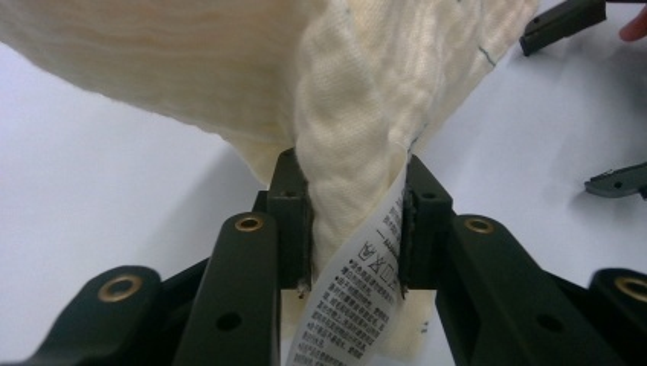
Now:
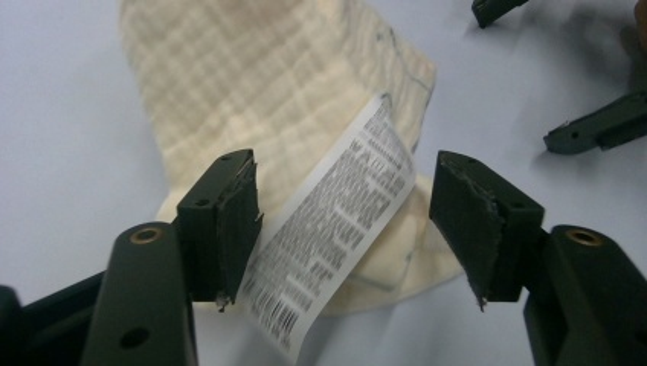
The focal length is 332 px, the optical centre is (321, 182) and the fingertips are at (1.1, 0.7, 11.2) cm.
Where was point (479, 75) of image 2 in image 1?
[522, 107]
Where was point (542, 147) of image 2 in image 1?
[580, 187]
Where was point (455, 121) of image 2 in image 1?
[495, 156]
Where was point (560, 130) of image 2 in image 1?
[603, 177]
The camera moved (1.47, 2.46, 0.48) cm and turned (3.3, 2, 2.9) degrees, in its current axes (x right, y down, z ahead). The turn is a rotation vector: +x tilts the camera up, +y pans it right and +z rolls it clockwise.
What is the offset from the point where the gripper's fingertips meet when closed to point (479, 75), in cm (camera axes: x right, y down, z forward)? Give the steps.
In image 1: (522, 107)
Lens distortion: small
Without the rotation = (522, 107) rotated by (-3.3, -2, -2.9) degrees = (501, 119)
Disparity in y = 119 - 75 = 44 px
Pixels from centre = 119 - 182 = -63 px
Depth = (focal length × move down - pixels from centre × move ahead) / disparity = (332 × 2.46 - (-63) × 0.48) / 44 = (816.72 - (-30.24)) / 44 = 846.96 / 44 = 19.2 cm
Right of the camera = (x - centre x) × depth / focal length = (479 - 321) × 19.2 / 332 = 9.1 cm
Down from the camera = (y - centre y) × depth / focal length = (75 - 182) × 19.2 / 332 = -6.2 cm
From the fingertips = (right, down, depth) - fingertips = (9.1, -6.2, 19.2) - (1.1, 0.7, 11.2) = (8.0, -6.9, 8.0) cm
Between the fingers? no
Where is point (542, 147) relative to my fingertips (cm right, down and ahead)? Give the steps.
In image 1: (580, 187)
Lens distortion: small
Without the rotation = (580, 187) rotated by (-3.3, -2, -2.9) degrees = (563, 193)
Disparity in y = 193 - 147 = 46 px
Pixels from centre = 193 - 182 = 11 px
Depth = (focal length × move down - pixels from centre × move ahead) / disparity = (332 × 2.46 - 11 × 0.48) / 46 = (816.72 - 5.28) / 46 = 811.44 / 46 = 17.6 cm
Right of the camera = (x - centre x) × depth / focal length = (542 - 321) × 17.6 / 332 = 11.7 cm
Down from the camera = (y - centre y) × depth / focal length = (147 - 182) × 17.6 / 332 = -1.9 cm
From the fingertips = (right, down, depth) - fingertips = (11.7, -1.9, 17.6) - (1.1, 0.7, 11.2) = (10.6, -2.6, 6.4) cm
Between the fingers? no
